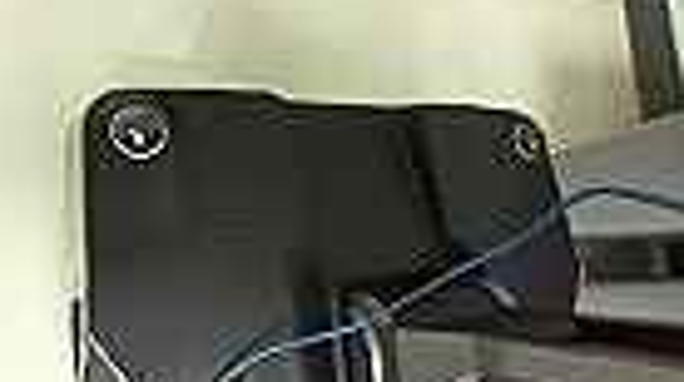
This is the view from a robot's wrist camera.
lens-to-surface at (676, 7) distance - 50 inches
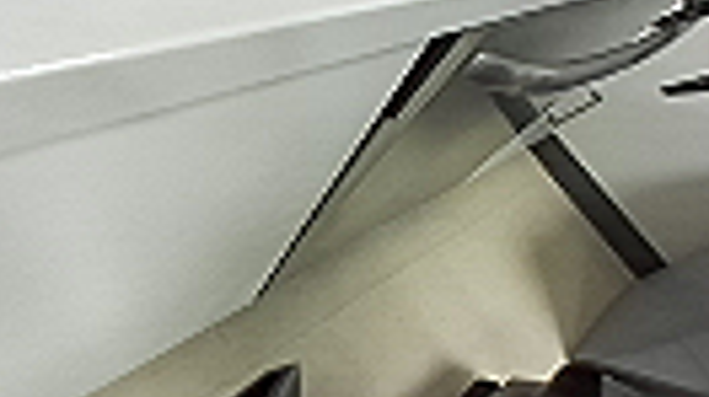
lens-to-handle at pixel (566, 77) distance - 18 inches
